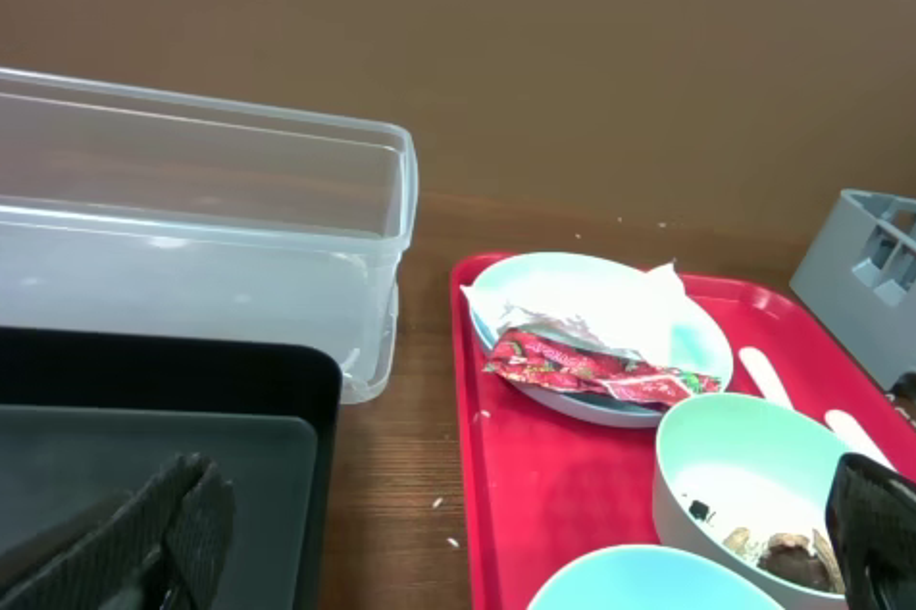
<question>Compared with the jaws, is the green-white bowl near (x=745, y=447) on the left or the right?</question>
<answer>right</answer>
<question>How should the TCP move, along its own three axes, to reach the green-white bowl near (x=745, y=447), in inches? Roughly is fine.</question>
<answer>It's 5 inches to the right, 7 inches down and 8 inches forward in the gripper's frame.</answer>
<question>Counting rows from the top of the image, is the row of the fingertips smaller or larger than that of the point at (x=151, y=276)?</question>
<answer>The row number is larger for the fingertips.</answer>
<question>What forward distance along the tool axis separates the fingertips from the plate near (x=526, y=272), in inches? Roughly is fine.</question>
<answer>The plate near (x=526, y=272): 14 inches.</answer>
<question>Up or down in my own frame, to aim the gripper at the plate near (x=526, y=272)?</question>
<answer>In the gripper's frame, the vertical direction toward the plate near (x=526, y=272) is down.</answer>
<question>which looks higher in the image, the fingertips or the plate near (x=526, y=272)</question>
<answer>The plate near (x=526, y=272) is higher in the image.</answer>
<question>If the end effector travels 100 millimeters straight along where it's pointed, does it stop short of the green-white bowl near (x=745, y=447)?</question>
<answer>Yes.</answer>
